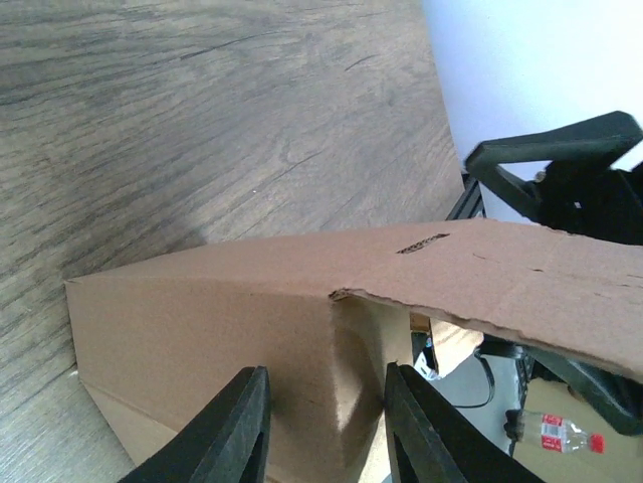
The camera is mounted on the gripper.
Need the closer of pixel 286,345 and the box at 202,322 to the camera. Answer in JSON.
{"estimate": "pixel 286,345"}

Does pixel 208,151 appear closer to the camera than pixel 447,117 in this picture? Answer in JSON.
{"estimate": true}

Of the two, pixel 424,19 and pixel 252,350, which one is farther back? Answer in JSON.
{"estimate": "pixel 424,19"}

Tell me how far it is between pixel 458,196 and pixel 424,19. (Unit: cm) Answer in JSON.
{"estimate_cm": 26.6}

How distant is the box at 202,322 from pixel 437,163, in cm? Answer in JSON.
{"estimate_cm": 51.6}

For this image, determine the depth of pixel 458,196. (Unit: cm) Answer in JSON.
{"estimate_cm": 63.6}

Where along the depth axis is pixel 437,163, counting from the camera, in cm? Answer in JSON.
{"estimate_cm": 57.4}

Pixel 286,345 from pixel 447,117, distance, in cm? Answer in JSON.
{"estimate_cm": 65.1}

